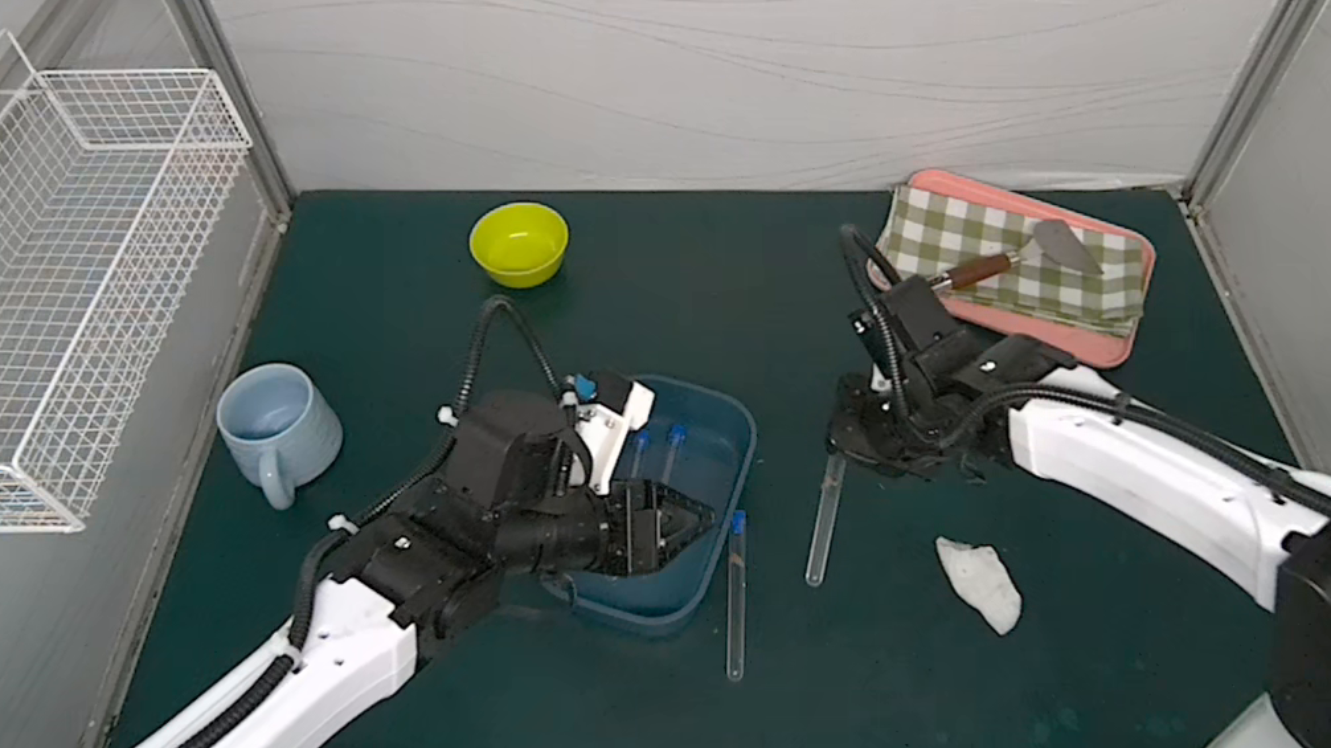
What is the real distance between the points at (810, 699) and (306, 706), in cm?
49.1
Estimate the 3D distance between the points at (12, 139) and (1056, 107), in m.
1.07
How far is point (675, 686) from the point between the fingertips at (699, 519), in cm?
19.6
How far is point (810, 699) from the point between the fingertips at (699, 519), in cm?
22.3
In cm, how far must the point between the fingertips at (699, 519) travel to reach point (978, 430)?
24.5
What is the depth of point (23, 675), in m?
0.80
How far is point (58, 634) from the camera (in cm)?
83.8
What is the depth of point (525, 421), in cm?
62.2
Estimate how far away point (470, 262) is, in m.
1.11
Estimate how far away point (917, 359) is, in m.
0.68
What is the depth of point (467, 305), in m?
1.13
